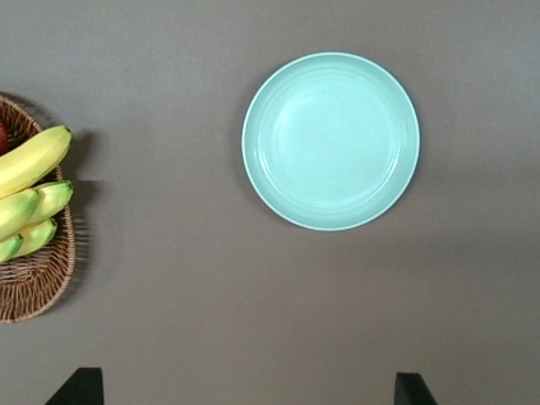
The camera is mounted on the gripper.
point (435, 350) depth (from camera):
24 inches
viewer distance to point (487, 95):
22 inches
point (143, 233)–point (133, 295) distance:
3 inches
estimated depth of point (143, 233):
24 inches
